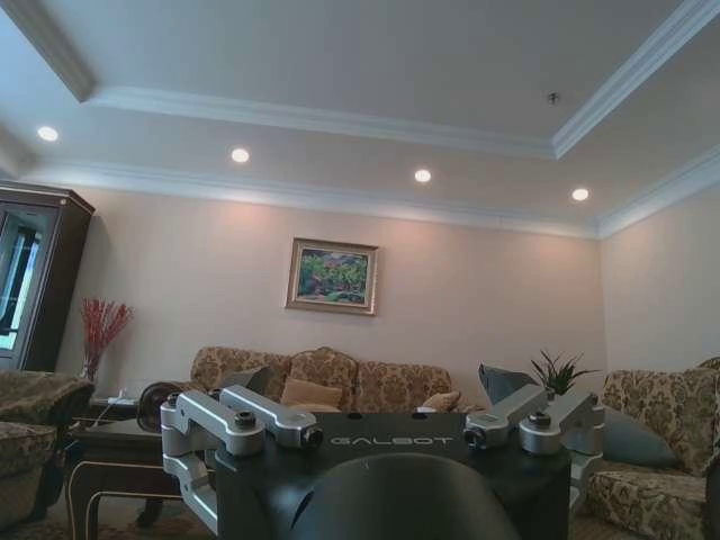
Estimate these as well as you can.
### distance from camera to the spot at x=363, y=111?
Its depth is about 10 ft.

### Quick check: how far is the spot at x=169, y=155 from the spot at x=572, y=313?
I get 13 ft.

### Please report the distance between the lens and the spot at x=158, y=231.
Looks like 13 ft.

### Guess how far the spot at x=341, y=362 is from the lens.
That's 12 ft.

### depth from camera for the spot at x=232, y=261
The spot at x=232, y=261 sits about 13 ft away.

